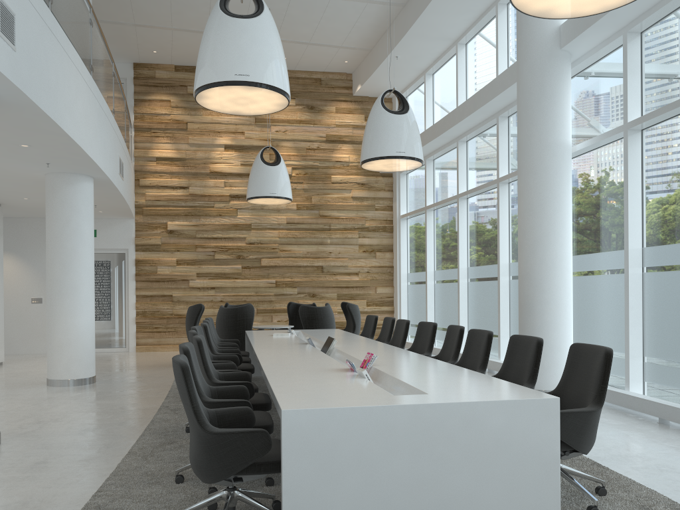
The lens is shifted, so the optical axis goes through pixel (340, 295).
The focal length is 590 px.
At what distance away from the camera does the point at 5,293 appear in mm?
13255

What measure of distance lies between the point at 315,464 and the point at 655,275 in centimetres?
508

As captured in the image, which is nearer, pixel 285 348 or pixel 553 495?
pixel 553 495

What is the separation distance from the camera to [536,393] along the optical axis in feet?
10.9

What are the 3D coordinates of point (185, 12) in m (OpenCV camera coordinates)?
(-2.95, -5.40, 11.25)

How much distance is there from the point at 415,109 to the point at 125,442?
10.9 meters

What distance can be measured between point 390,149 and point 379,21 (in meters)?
5.25

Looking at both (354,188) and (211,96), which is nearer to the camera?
(211,96)

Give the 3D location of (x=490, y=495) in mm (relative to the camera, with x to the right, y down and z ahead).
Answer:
(792, 1050, 3102)

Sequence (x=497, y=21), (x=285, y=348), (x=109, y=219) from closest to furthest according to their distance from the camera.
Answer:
(x=285, y=348) → (x=497, y=21) → (x=109, y=219)

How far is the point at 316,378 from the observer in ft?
13.1

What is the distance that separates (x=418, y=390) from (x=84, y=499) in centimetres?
226

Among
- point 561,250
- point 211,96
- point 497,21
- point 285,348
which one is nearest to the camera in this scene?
point 211,96

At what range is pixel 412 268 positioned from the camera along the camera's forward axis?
552 inches

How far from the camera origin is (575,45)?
712cm

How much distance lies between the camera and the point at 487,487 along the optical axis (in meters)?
3.10

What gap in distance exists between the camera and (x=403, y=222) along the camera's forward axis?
14286 millimetres

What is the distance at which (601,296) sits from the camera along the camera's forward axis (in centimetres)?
735

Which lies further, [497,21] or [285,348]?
[497,21]

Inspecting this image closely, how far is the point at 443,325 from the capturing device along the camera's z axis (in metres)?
12.4

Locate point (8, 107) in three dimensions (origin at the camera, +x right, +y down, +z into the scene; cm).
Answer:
(-313, -178, 557)

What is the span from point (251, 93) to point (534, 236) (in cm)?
396

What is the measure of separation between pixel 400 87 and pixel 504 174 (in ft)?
17.0
